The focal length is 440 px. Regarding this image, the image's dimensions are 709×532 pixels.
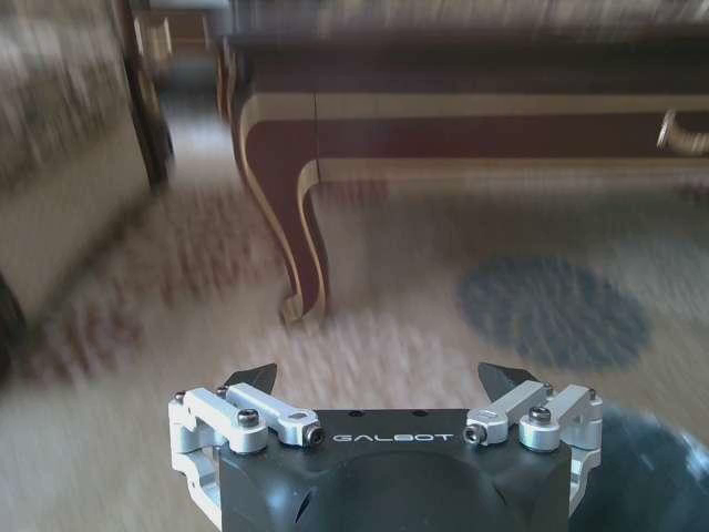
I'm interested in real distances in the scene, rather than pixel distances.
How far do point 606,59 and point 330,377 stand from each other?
584 mm

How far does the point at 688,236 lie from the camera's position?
3.605 ft

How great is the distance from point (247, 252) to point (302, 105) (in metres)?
0.511

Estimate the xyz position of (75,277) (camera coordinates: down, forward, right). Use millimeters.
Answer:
(11, 919, -596)

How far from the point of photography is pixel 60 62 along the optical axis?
784 mm

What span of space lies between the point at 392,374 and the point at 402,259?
1.145 ft

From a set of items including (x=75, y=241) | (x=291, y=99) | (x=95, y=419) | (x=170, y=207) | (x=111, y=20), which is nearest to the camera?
(x=291, y=99)

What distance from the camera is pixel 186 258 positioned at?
0.994 m

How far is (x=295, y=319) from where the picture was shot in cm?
80.9

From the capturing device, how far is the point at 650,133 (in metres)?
0.610

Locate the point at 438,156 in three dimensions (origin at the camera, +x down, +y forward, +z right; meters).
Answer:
(-0.164, 0.620, 0.116)

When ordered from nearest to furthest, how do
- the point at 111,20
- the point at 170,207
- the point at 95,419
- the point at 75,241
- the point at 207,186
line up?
the point at 95,419, the point at 75,241, the point at 111,20, the point at 170,207, the point at 207,186

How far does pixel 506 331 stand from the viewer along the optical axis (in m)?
0.797

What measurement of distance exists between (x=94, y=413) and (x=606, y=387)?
0.790 m

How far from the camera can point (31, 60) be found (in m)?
0.726

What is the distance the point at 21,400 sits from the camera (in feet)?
2.176

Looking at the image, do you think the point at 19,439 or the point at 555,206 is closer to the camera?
the point at 19,439

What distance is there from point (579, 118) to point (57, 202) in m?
0.911

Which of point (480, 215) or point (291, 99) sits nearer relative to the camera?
point (291, 99)

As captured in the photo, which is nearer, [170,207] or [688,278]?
[688,278]

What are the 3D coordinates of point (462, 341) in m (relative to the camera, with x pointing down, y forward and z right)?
(0.123, 0.774, 0.188)

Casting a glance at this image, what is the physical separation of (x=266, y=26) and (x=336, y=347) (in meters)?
0.494

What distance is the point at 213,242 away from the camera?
3.467 ft
